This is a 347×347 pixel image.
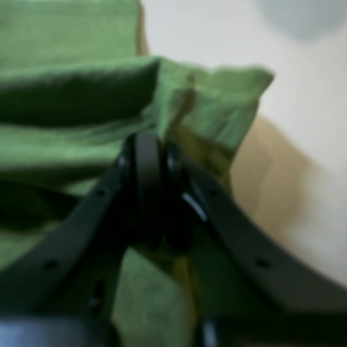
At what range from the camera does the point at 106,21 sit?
0.180 meters

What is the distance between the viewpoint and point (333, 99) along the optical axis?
0.179 metres

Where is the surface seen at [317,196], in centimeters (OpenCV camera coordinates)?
(8.5, 1.4, 16.0)

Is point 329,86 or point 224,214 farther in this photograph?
point 329,86

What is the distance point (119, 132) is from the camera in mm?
152

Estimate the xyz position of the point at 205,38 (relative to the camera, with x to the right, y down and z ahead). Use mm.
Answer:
(22, -95, 186)

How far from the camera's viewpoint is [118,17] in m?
0.183

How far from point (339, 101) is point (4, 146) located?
0.697ft

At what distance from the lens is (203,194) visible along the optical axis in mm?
83

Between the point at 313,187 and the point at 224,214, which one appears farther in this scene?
the point at 313,187

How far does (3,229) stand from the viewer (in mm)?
143

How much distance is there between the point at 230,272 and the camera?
63mm

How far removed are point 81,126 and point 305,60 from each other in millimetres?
157

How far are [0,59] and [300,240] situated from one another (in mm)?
216

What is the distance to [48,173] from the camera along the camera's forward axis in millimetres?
142

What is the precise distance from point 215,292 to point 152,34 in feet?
0.564

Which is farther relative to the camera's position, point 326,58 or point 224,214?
point 326,58

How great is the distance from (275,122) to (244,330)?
155 mm

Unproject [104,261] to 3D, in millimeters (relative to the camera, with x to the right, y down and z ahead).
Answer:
(-20, 25, 75)

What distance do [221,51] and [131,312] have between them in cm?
17.1

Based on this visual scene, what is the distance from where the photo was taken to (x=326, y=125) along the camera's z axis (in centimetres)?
17.3
